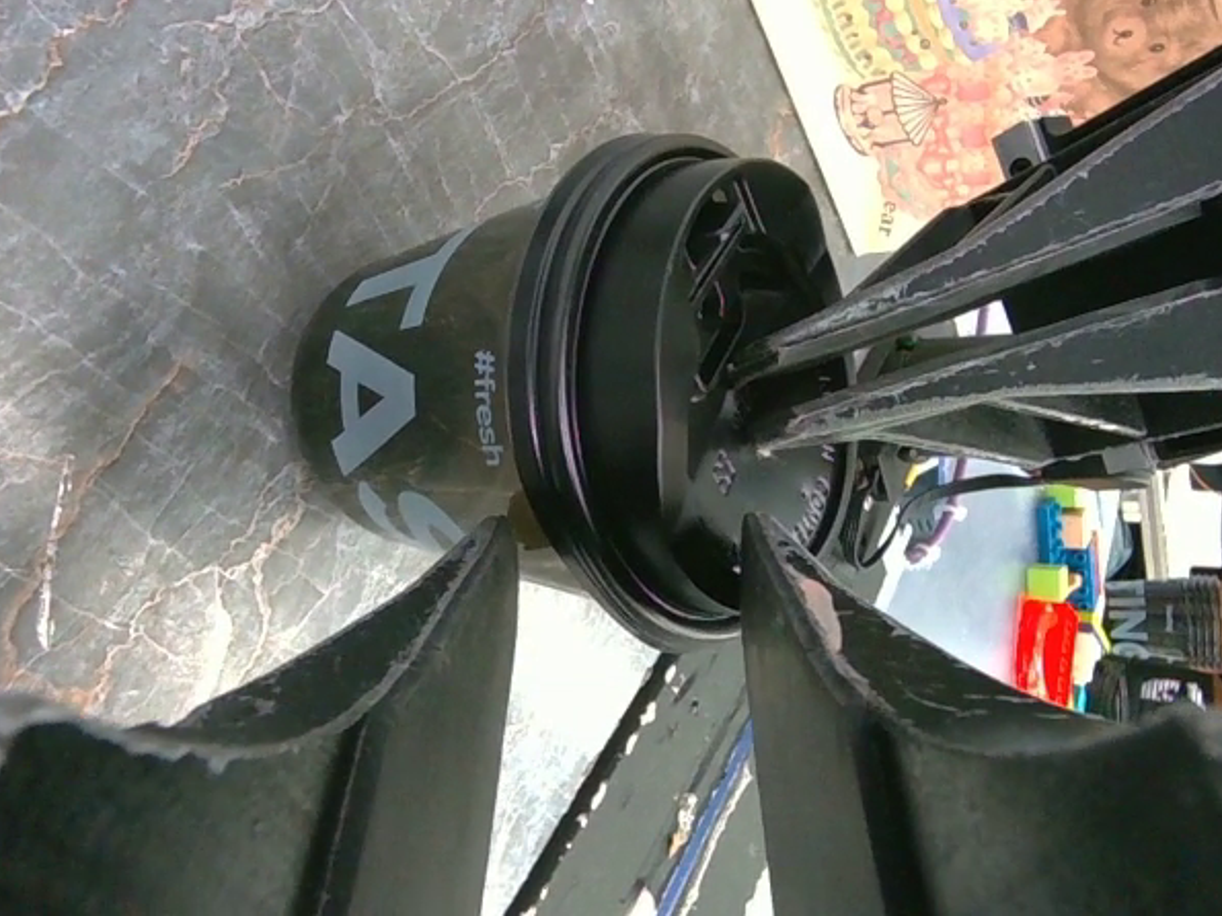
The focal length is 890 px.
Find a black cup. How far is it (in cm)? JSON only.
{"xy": [510, 391], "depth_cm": 13.0}
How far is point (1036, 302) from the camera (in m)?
0.188
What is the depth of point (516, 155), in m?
0.253
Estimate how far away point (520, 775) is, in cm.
25.4
